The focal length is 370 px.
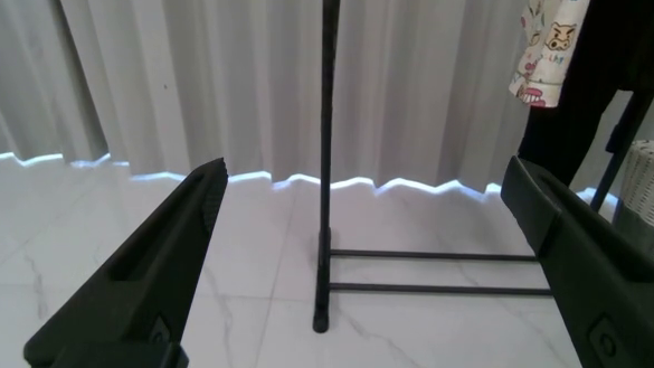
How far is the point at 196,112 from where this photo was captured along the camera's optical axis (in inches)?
58.54

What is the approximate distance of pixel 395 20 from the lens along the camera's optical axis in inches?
50.64

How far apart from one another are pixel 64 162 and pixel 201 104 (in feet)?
2.162

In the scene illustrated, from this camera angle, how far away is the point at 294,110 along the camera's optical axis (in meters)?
1.495

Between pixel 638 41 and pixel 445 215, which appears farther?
pixel 445 215

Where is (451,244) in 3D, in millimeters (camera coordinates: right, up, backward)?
(418, -202, -1214)

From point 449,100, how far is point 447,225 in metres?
0.493

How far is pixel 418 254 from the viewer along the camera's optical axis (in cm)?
114.8

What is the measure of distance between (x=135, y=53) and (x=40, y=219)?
680 millimetres

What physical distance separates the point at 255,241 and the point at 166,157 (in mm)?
668

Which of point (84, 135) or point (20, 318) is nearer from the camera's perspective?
point (20, 318)

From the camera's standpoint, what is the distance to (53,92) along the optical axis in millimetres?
1461

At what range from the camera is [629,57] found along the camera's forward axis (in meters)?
0.691

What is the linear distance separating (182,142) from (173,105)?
6.10 inches

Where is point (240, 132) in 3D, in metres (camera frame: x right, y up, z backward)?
(-0.354, 0.215, -1.520)

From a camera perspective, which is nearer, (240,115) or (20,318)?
(20,318)

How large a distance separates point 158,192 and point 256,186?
371 mm

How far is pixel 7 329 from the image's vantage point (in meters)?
0.881

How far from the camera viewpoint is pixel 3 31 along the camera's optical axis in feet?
4.504

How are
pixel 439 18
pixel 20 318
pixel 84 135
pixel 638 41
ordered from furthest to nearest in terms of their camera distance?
pixel 84 135 > pixel 439 18 > pixel 20 318 > pixel 638 41

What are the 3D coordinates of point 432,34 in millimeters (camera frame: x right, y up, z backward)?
(388, 551, -1314)

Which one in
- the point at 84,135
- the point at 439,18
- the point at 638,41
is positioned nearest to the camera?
the point at 638,41

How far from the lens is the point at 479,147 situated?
1437mm
